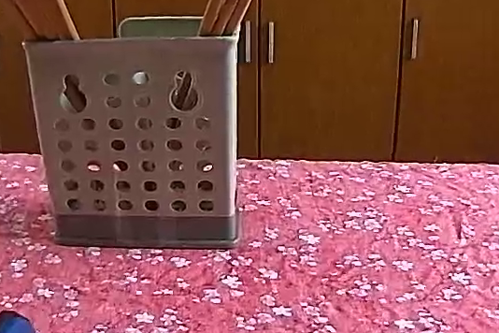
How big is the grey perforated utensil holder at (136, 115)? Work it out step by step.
Real size ≈ 15.6 cm
Opposite edges: (130, 19), (132, 245)
Size in pixels = √((132 − 130)² + (245 − 19)²) = 226 px
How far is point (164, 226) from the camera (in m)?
0.382
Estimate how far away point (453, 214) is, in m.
0.437
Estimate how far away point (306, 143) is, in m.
1.614
